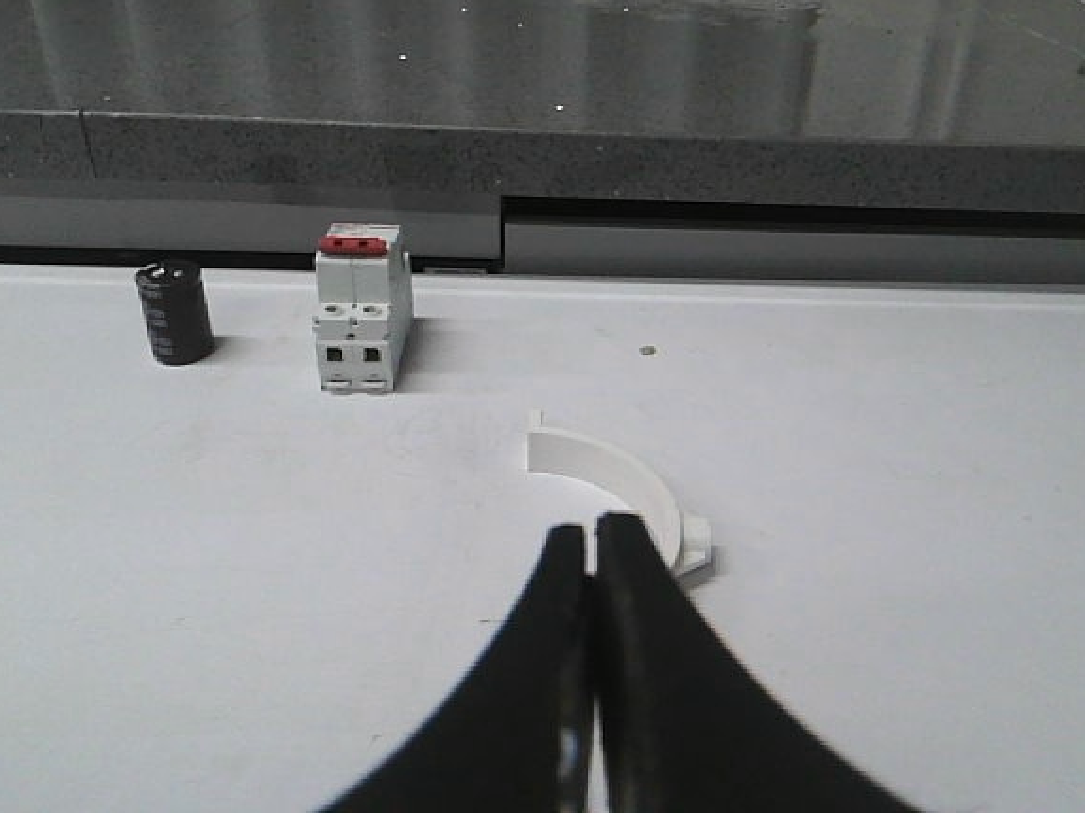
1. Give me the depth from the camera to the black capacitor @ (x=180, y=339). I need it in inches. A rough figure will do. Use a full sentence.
Along the camera's viewing axis, the black capacitor @ (x=180, y=339) is 18 inches out.
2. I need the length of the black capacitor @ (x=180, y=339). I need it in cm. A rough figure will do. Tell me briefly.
The estimated length of the black capacitor @ (x=180, y=339) is 5 centimetres.
